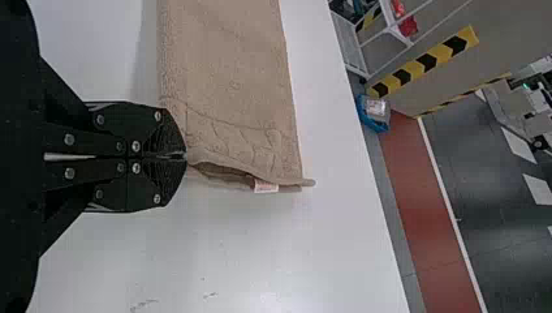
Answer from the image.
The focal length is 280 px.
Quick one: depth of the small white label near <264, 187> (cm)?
28.5 cm
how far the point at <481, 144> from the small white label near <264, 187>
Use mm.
4860 mm
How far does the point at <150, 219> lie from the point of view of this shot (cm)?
21.3 cm
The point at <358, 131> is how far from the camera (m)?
0.445 m
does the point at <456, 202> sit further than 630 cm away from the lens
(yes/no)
no
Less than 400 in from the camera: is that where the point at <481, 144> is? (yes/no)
yes
